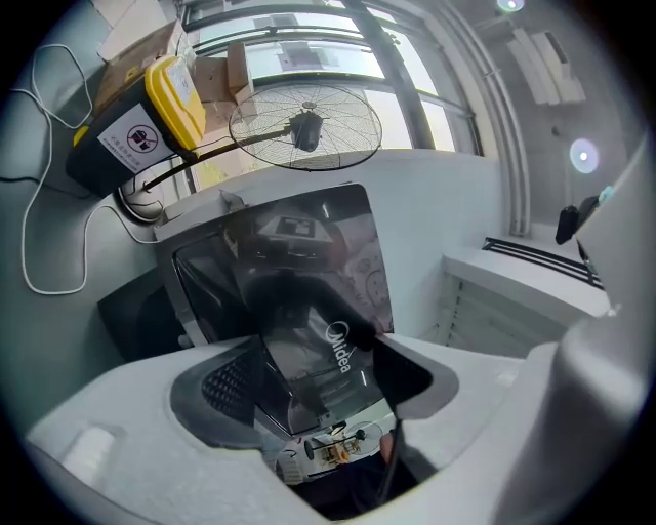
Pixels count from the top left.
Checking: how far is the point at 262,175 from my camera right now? Approximately 3.0 feet
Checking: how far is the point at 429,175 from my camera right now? Approximately 4.1 feet
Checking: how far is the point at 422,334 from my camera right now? Approximately 6.1 feet
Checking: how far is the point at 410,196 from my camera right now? Approximately 4.1 feet
